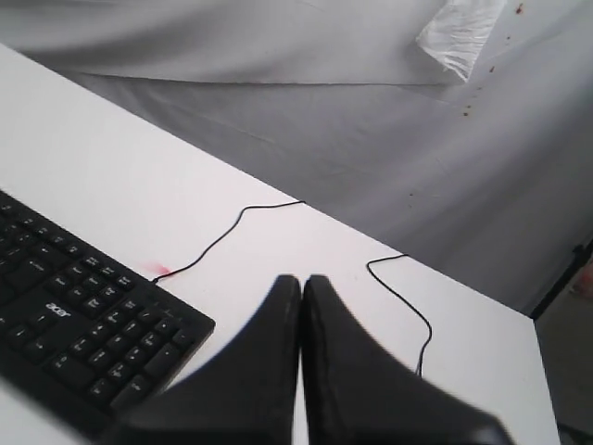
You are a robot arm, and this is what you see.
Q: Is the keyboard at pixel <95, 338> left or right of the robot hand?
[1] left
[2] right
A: 1
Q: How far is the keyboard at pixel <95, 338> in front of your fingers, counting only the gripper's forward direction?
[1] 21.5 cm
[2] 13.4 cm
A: 1
